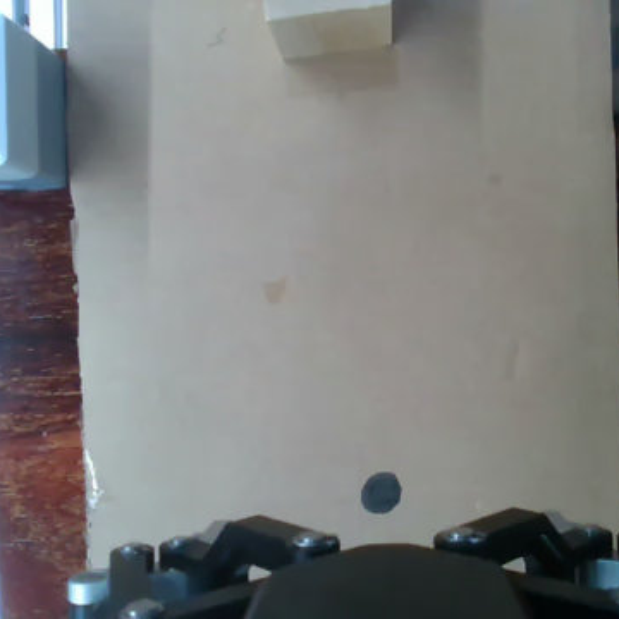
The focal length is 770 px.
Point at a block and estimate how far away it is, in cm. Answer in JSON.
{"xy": [305, 35], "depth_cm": 38.4}
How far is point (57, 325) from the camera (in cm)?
41.8
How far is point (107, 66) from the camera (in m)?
0.415
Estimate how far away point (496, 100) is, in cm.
41.8
